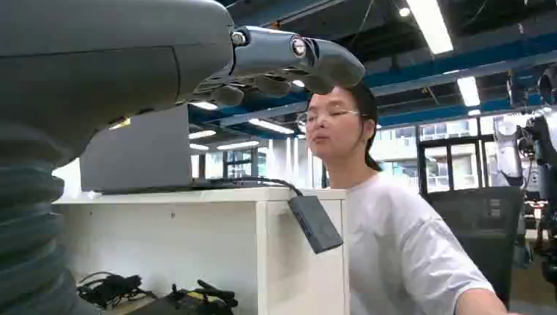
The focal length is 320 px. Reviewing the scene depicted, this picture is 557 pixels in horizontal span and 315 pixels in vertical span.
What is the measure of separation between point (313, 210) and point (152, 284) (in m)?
0.51

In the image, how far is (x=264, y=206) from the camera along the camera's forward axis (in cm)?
36.0

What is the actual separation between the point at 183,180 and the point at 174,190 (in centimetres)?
2.6

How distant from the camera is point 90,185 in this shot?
530mm

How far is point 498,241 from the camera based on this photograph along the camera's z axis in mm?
699

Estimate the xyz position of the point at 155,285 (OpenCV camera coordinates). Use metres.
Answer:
(-0.273, 0.285, 0.690)

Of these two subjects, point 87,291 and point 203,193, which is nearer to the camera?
point 203,193

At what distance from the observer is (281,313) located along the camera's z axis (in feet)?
1.20

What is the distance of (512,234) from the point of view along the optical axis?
0.68 m

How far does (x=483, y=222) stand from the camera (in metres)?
0.75

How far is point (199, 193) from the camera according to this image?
0.40 metres

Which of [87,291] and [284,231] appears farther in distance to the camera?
[87,291]

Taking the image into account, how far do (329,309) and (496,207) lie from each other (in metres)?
0.54

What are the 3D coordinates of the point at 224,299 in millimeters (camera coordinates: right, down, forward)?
(-88, 232, 506)

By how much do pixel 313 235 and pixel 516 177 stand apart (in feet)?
4.58

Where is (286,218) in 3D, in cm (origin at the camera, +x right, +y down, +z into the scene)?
(1.0, 7.5, 38.6)

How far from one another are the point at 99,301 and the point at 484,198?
89.0 cm

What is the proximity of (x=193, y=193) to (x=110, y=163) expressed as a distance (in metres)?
0.20

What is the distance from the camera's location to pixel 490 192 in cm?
76.4

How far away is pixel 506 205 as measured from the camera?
28.04 inches
